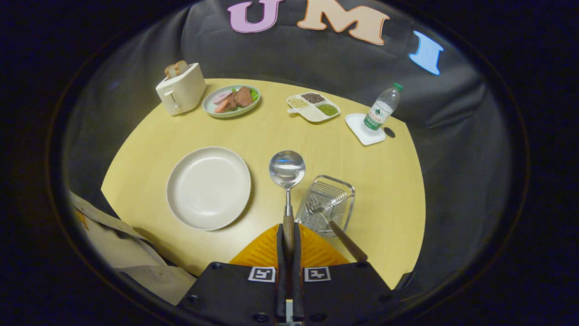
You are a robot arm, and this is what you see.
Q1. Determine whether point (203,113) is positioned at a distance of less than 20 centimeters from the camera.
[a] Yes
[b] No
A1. b

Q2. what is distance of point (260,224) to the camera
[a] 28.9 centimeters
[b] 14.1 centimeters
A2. a

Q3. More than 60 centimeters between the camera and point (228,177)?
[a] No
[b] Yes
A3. a

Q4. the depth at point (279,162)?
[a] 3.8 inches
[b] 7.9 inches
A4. b

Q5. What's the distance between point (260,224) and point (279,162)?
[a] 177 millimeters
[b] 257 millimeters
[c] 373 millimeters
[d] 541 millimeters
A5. a

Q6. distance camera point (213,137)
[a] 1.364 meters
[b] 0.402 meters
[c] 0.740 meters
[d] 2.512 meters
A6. b

